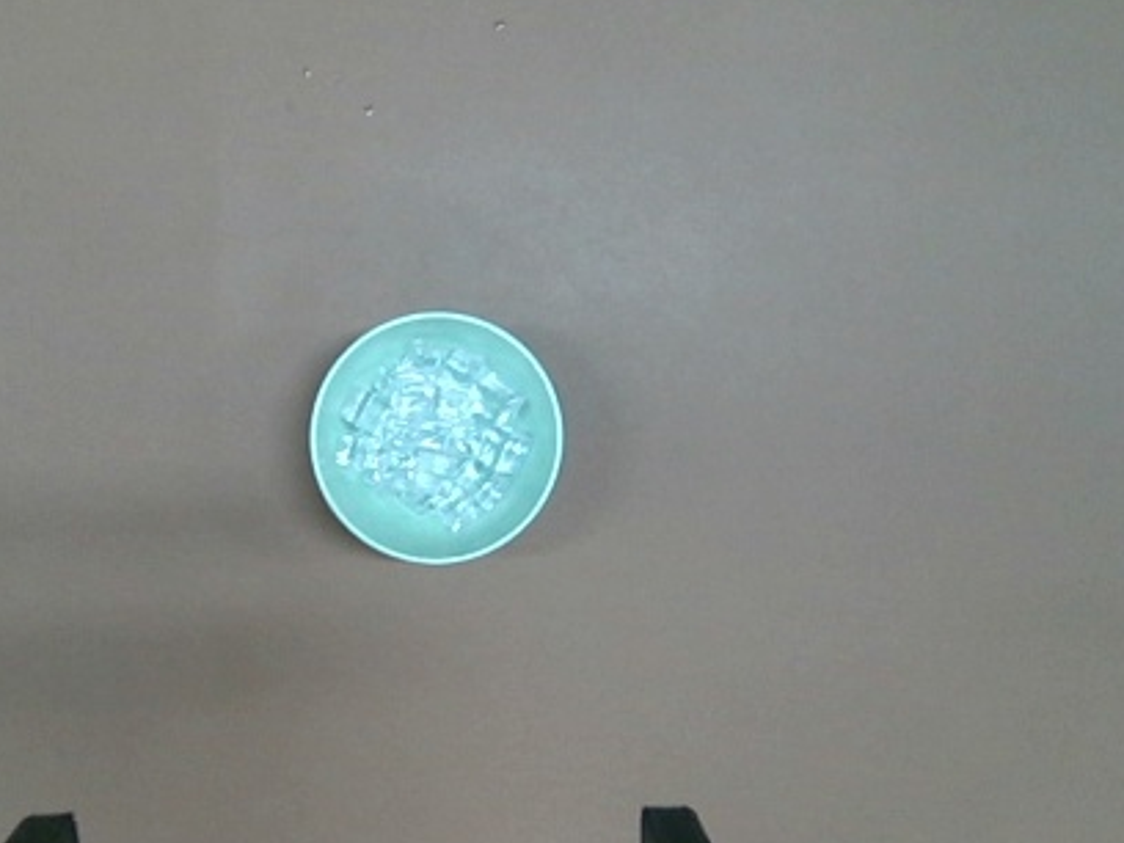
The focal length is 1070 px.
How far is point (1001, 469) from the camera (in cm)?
63.4
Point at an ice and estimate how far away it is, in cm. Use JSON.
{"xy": [433, 439], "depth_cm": 59.7}
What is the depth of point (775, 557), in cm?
63.4
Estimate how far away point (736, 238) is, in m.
0.61
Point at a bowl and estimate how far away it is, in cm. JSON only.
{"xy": [414, 535], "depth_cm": 59.5}
